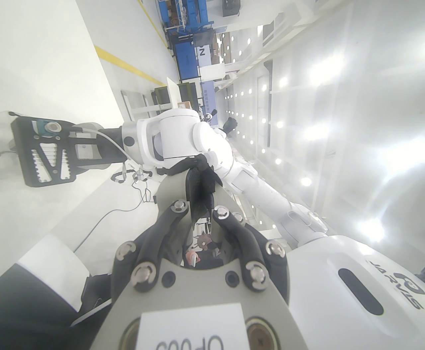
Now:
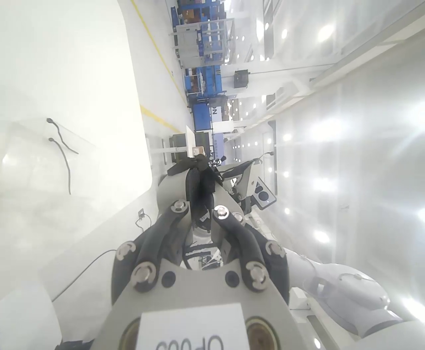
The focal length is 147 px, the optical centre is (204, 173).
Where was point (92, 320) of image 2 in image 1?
[112, 261]
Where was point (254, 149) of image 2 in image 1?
[248, 98]
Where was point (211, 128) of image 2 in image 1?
[198, 75]
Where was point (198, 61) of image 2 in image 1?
out of view
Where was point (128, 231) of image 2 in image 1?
[126, 192]
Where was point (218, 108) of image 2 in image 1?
[206, 46]
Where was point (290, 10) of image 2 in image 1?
out of view
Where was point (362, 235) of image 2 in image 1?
[342, 177]
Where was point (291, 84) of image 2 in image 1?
[293, 8]
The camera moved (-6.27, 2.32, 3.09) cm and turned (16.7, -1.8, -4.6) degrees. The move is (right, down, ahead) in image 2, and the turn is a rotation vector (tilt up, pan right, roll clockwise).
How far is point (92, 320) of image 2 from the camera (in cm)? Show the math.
Match in image 1: (112, 261)
Lens distortion: small
Without the rotation = (112, 261) rotated by (-16.7, 1.8, 4.6) degrees = (86, 320)
Parallax in x = 86 - 92 = -6 px, too small to triangulate
Estimated depth ≈ 100.0 cm
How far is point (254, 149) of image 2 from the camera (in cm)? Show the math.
Match in image 1: (248, 98)
Lens distortion: small
Without the rotation = (248, 98) rotated by (-16.7, 1.8, 4.6) degrees = (253, 149)
Parallax in x = 253 - 254 = -1 px, too small to triangulate
Estimated depth ≈ 676.0 cm
